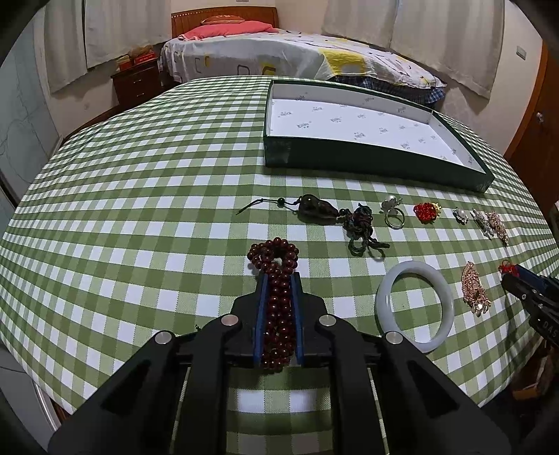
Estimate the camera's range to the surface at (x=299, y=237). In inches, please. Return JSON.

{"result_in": 6.3}

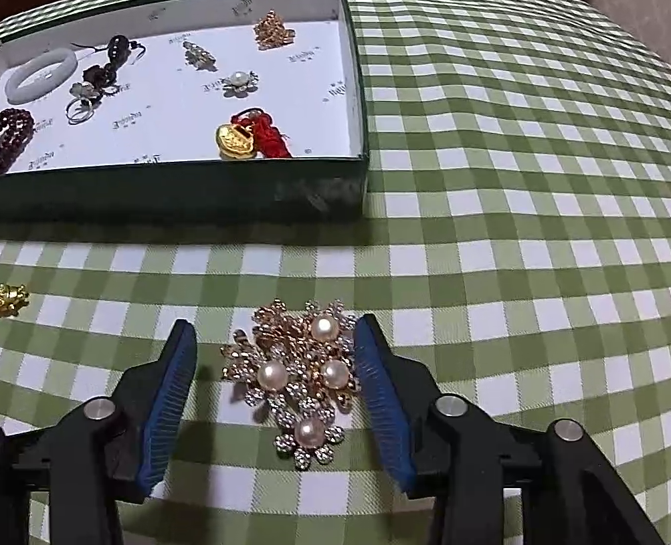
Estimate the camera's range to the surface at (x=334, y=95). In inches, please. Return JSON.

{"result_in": 8.6}

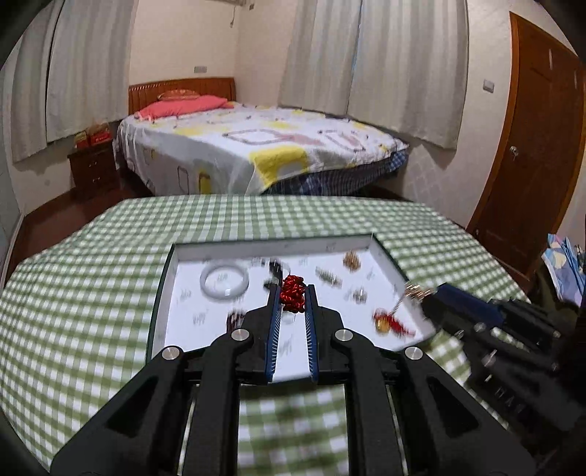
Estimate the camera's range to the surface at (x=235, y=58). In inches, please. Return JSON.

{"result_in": 85.5}

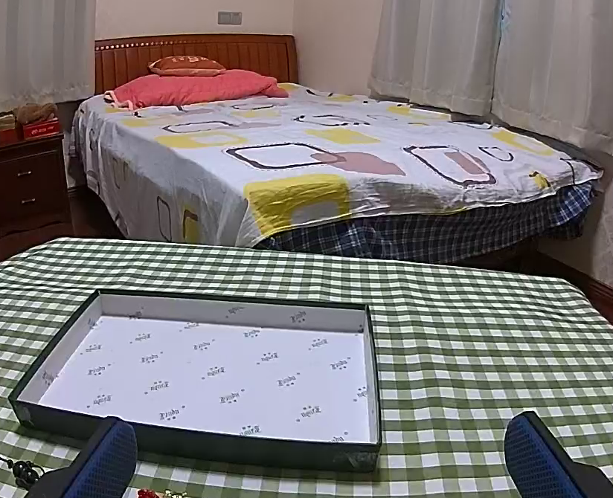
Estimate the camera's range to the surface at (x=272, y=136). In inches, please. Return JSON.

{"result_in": 49.2}

